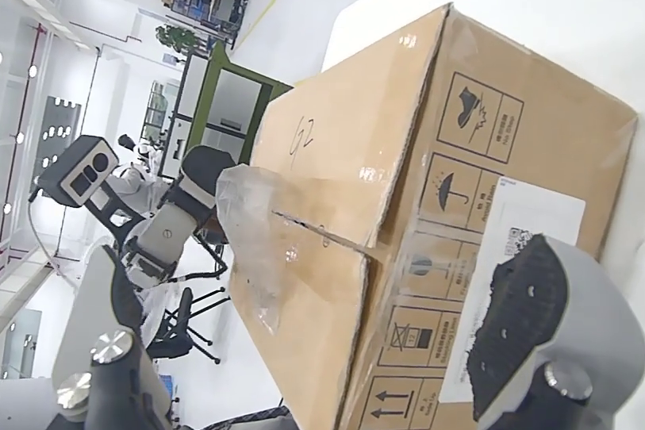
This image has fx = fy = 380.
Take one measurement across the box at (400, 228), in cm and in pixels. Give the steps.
True size ≈ 24.8 cm
Edge pixels: (284, 399), (523, 48)
Size in the image = √((523 - 284)² + (399 - 48)²) = 425 px
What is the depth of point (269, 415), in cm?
113.3
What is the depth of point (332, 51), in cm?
69.6
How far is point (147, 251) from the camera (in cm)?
33.9
